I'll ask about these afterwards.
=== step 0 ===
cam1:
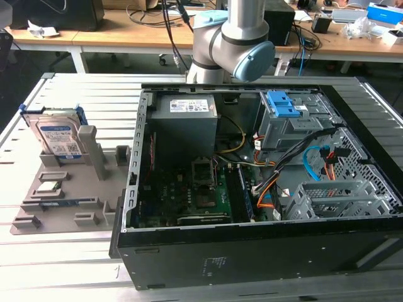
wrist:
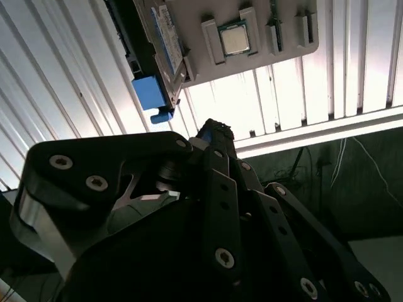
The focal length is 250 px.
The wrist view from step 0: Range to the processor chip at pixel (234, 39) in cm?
~30.8 centimetres
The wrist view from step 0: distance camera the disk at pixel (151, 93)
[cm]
~20.2 centimetres
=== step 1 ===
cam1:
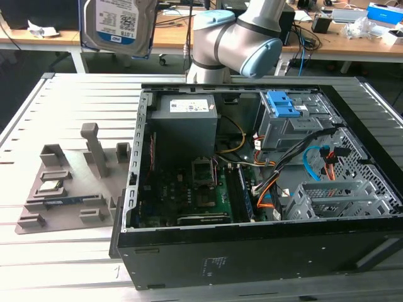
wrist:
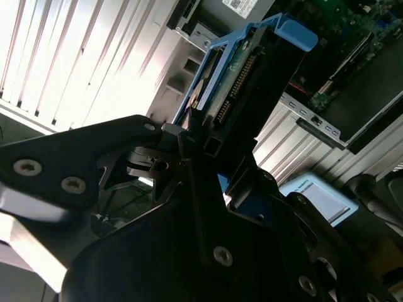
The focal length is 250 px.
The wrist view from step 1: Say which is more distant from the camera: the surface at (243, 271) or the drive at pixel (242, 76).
the drive at pixel (242, 76)
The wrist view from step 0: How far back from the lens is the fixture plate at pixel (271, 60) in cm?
~32.7 centimetres
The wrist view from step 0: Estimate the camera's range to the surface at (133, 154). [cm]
~9.1 centimetres
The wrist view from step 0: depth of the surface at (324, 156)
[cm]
~132.7 centimetres
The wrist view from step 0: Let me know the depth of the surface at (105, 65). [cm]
~35.0 centimetres
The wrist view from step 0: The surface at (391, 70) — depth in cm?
~33.5 centimetres
